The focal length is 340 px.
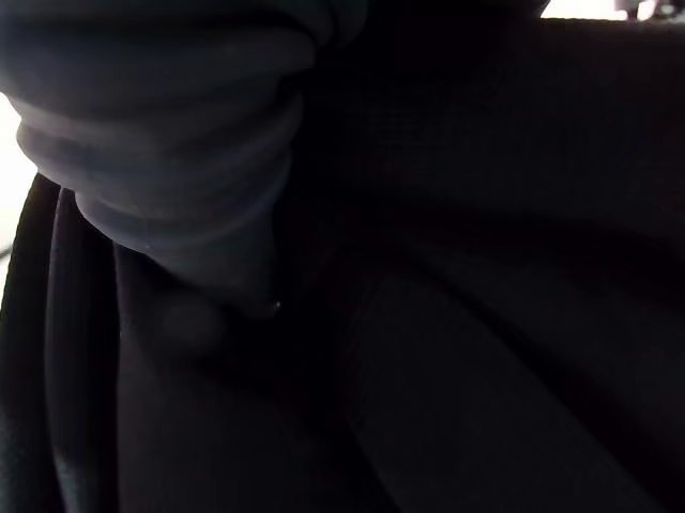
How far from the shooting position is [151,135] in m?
0.04

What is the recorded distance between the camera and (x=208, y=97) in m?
0.05

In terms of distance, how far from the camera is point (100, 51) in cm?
3.6

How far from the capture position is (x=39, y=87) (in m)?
0.04

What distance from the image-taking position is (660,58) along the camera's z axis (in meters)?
0.06

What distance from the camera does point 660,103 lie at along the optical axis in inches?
3.35

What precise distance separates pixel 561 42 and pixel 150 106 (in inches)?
2.32

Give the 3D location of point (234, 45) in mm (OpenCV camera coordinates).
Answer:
(-11, -27, 40)

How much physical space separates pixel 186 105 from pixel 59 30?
0.046ft

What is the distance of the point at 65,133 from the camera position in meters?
0.04

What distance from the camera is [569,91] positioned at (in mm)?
61

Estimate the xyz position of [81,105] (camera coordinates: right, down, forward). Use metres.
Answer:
(-0.029, -0.020, 0.040)

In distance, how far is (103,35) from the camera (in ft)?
0.12

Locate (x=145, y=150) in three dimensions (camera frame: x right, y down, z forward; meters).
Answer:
(-0.024, -0.016, 0.045)

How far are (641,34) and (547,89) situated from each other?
0.01m

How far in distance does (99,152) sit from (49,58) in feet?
0.04

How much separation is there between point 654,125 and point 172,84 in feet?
0.38
